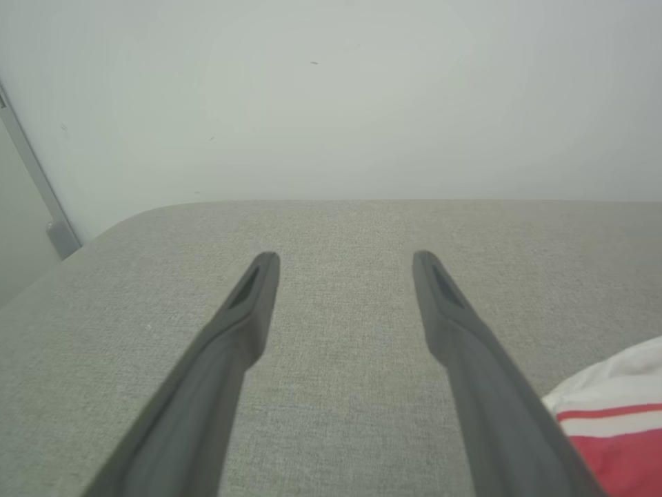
Please tell me the depth of the surface at (76, 246) as seen from the camera.
a: 0.837 m
b: 0.588 m
=> a
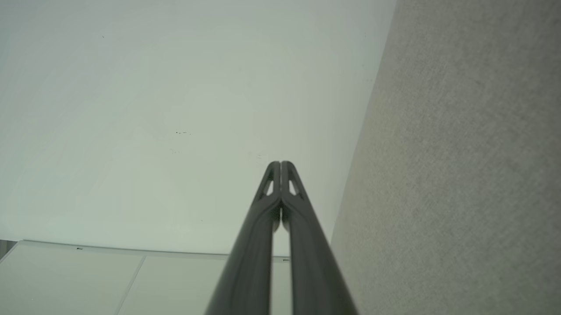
Please tell me the depth of the surface at (485, 156) as seen from the camera.
a: 0.141 m
b: 0.065 m
c: 0.306 m
d: 0.662 m
=> a
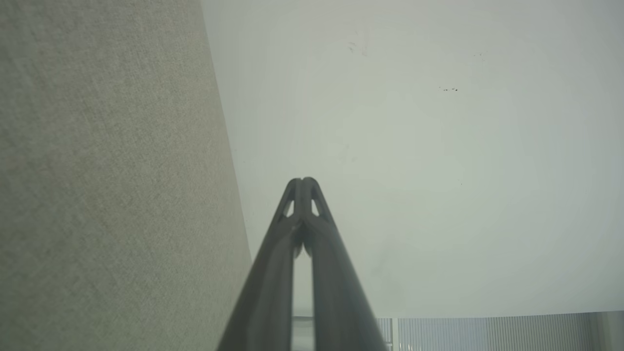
Please tell me the depth of the surface at (374, 41) as seen from the camera.
a: 0.533 m
b: 0.216 m
c: 0.839 m
d: 0.339 m
=> a
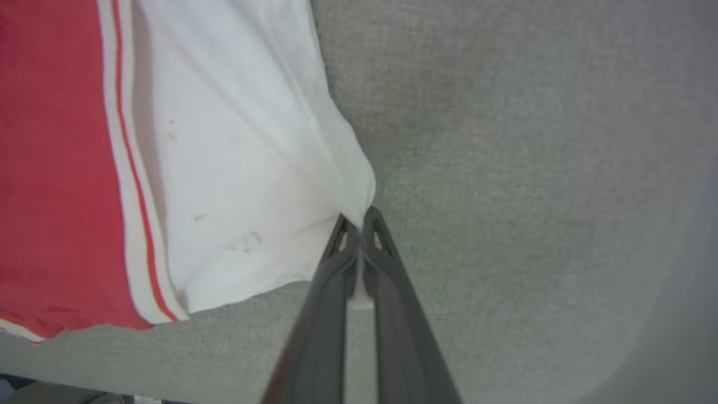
Please tell me the depth of the surface at (547, 54) as seen from the camera.
a: 0.113 m
b: 0.249 m
c: 0.549 m
=> a
